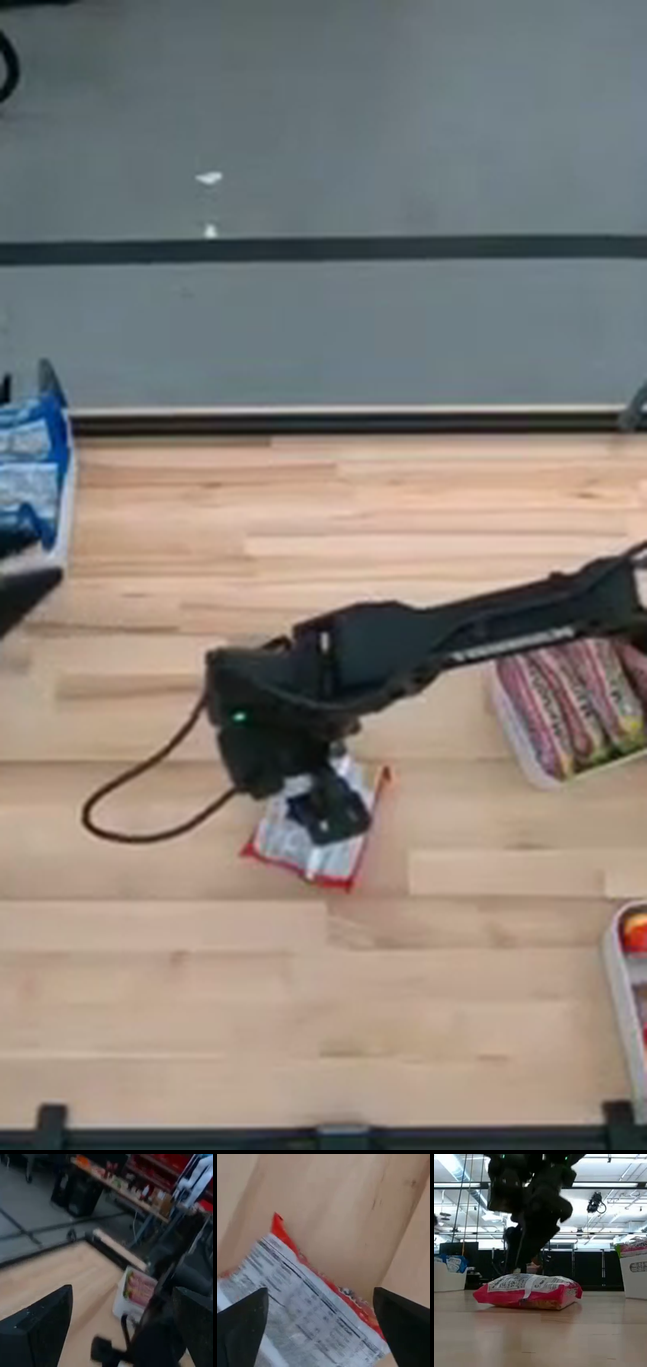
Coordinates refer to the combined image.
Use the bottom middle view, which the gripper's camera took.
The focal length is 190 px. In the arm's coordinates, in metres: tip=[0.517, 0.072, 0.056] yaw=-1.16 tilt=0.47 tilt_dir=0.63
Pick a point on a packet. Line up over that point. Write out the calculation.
Packet: pixel (294, 1313)
Spot straight below the gripper: (324, 1290)
Error right in the image: about -0.024 m
Error up in the image: about -0.021 m
Image right, in the arm's axes = (cos(yaw), sin(yaw)) = (cos(-1.16), sin(-1.16)) = (0.399, -0.917)
Image up, in the arm's axes = (-sin(yaw), cos(yaw)) = (0.917, 0.399)
Move = error right * image right + error up * image up = -0.024 * (0.399, -0.917) + (-0.021) * (0.917, 0.399) = (-0.029, 0.014) m
Target = tip + move = (0.517, 0.072) + (-0.029, 0.014) = (0.488, 0.086) m
Length of the move = sqrt((-0.029)^2 + 0.014^2) = 0.032 m
Already lined up (within 0.02 m)? 0.032 >= 0.02, so no
